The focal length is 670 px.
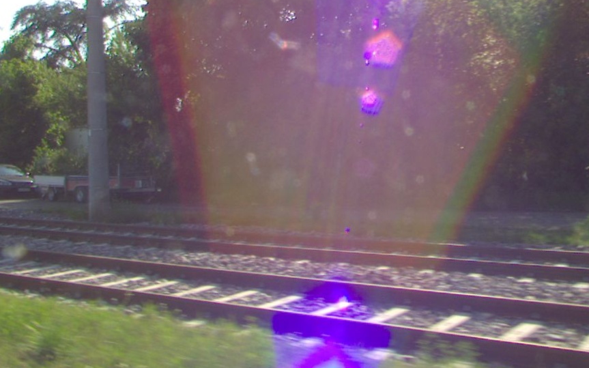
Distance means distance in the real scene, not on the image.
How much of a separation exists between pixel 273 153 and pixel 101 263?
12.2m

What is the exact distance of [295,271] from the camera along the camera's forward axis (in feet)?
27.9

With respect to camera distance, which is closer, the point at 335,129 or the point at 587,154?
the point at 587,154

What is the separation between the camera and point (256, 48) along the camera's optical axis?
77.2 feet

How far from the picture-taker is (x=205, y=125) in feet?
75.2

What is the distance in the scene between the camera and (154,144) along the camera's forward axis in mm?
26670

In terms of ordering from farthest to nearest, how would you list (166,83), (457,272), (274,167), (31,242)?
1. (274,167)
2. (166,83)
3. (31,242)
4. (457,272)

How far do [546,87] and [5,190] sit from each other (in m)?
21.7

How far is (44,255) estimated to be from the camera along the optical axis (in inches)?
418

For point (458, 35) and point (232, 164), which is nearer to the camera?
point (458, 35)

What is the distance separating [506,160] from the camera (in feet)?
56.6

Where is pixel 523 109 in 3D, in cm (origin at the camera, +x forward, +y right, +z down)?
(1655, 583, -182)

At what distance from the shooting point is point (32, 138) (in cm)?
3363

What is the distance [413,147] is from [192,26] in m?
8.21

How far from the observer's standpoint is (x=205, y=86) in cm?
2302

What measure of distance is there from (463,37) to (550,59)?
2724mm

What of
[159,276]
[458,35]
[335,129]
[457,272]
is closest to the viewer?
[457,272]

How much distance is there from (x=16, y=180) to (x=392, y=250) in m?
22.4

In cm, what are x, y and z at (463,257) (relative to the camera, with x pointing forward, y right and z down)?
(980, 251, 104)

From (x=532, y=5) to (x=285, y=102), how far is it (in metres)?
8.38

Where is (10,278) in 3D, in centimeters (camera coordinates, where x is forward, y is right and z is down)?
(837, -337, 108)

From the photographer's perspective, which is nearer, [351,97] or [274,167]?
[351,97]

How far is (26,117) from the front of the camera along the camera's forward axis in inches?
1347
